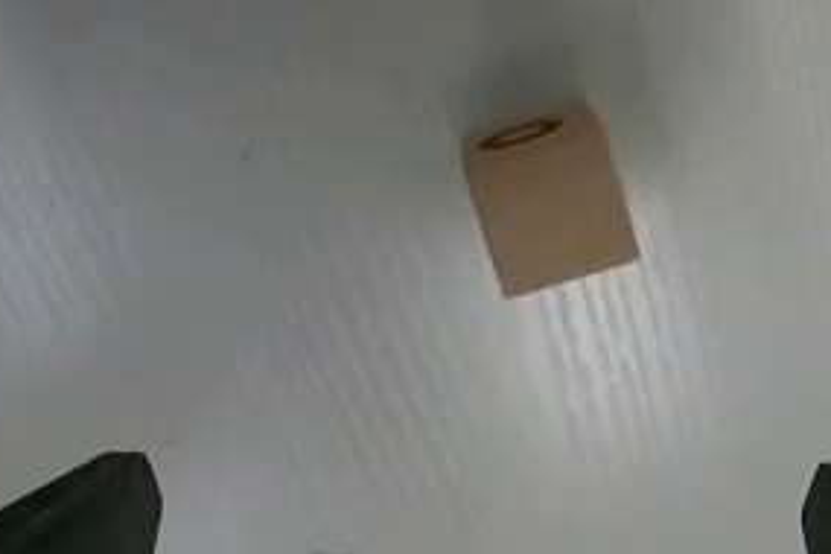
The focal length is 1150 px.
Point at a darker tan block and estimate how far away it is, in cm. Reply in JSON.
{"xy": [543, 179], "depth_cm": 23.1}
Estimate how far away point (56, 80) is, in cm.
24.8
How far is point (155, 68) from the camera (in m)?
0.248
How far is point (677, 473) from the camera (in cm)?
29.0
